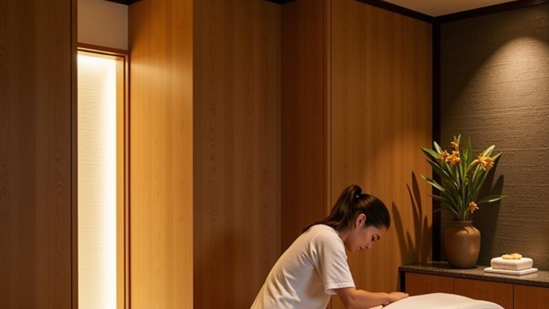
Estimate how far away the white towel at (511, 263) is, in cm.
446.9
